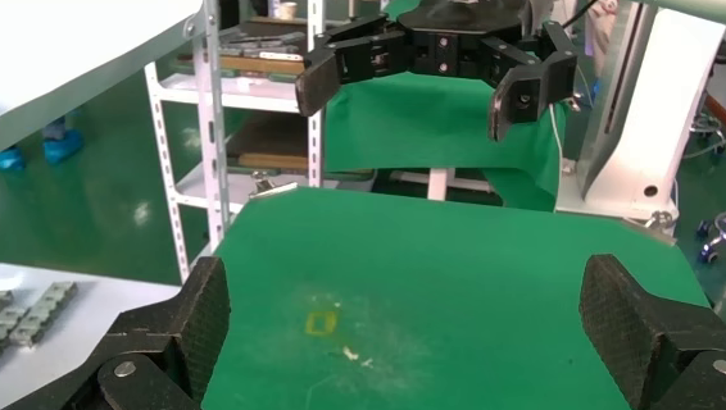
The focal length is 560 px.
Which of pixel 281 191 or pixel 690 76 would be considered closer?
pixel 281 191

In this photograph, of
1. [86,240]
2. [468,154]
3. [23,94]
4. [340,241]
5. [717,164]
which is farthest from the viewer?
[717,164]

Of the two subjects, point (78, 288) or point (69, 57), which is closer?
point (69, 57)

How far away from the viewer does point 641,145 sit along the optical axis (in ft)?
6.208

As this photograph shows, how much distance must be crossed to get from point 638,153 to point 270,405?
1779mm

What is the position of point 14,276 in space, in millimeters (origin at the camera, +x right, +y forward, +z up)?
(-510, 808, -105)

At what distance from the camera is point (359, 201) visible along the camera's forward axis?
2.636 ft

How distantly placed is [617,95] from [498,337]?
1.566m

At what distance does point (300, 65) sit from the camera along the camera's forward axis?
61.76 inches

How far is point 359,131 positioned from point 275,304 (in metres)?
0.850

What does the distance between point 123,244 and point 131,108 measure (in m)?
1.410

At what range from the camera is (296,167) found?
1.789 metres

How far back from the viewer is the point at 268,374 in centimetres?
52.4

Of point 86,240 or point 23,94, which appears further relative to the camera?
point 86,240

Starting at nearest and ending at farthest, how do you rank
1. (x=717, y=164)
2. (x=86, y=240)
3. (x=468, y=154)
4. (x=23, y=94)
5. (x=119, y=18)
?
(x=23, y=94), (x=119, y=18), (x=468, y=154), (x=86, y=240), (x=717, y=164)

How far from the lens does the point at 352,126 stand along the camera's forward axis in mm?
1395

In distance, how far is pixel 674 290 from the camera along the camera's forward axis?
2.201ft

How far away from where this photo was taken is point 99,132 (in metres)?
3.044

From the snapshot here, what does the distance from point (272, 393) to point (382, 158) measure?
98.9cm

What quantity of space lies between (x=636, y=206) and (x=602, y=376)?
1.619 metres

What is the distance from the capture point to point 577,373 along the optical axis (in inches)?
21.54

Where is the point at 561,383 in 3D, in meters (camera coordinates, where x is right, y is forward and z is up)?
(0.194, 0.535, -0.175)

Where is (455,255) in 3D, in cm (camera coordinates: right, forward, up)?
(11.8, 70.7, -6.5)
